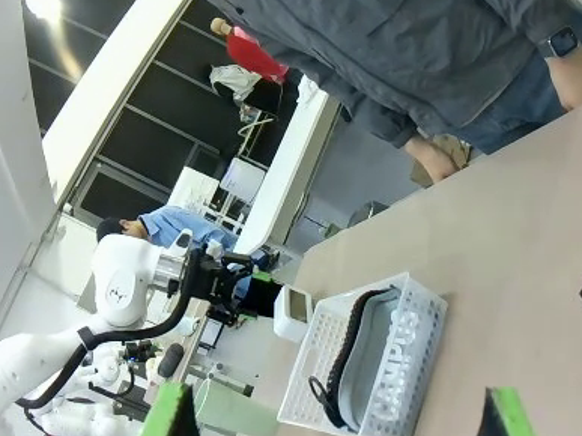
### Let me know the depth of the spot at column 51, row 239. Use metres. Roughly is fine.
Around 6.4 m.

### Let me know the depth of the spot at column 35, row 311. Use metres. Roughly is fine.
Around 6.1 m.

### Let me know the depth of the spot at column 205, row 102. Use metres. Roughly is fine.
Around 6.6 m.

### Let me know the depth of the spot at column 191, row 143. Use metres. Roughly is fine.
Around 6.6 m.

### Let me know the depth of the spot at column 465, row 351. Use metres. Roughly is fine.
Around 0.7 m.

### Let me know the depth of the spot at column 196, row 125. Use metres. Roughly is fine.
Around 6.6 m.

